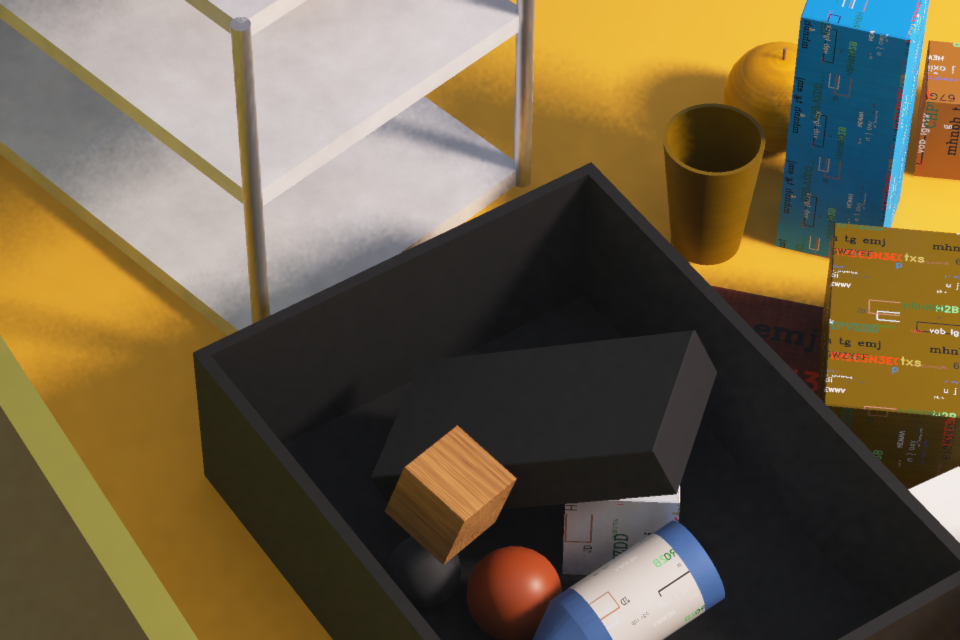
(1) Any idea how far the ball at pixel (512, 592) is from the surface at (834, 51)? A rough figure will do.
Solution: 0.4 meters
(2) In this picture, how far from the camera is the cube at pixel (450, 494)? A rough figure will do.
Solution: 1.9 meters
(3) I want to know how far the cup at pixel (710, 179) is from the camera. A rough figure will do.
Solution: 2.1 meters
